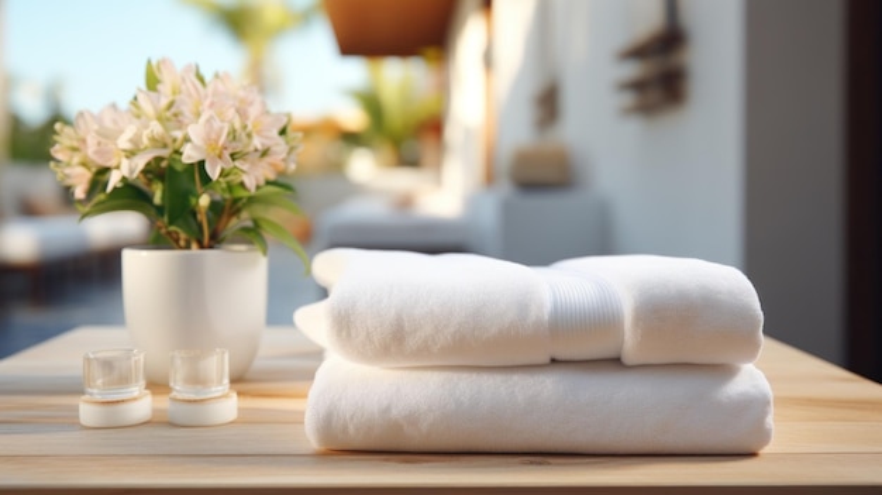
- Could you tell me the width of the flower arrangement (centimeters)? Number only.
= 21.5
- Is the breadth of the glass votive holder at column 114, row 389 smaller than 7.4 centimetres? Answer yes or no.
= yes
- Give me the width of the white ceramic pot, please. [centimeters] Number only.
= 13.1
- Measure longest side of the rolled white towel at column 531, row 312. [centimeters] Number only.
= 34.4
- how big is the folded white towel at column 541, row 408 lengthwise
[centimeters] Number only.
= 34.6
